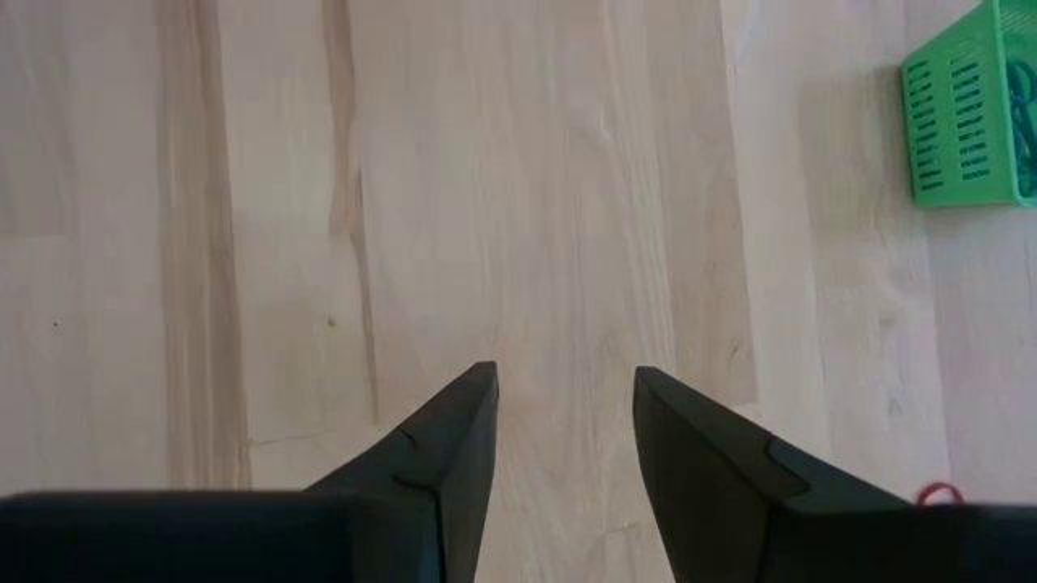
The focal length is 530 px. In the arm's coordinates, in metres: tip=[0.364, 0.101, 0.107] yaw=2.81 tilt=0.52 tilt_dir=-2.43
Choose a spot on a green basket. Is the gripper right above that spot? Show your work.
Green basket: pixel (960, 114)
Going straight down, the gripper lands at: (469, 362)
Offset right in the picture ≈ 0.261 m
Offset up in the picture ≈ 0.133 m
Picture right, in the arm's axes = (cos(yaw), sin(yaw)) = (cos(2.81), sin(2.81)) = (-0.946, 0.326)
Picture up, in the arm's axes = (-sin(yaw), cos(yaw)) = (-0.326, -0.946)
Move = offset right × picture right + offset up × picture up = 0.261 × (-0.946, 0.326) + 0.133 × (-0.326, -0.946) = (-0.290, -0.041) m
Goal = tip + move = (0.364, 0.101) + (-0.290, -0.041) = (0.074, 0.060) m
Distance to move = √((-0.290)² + (-0.041)²) = 0.293 m
Lined up (within 0.02 m)? 0.293 ≥ 0.02, so no
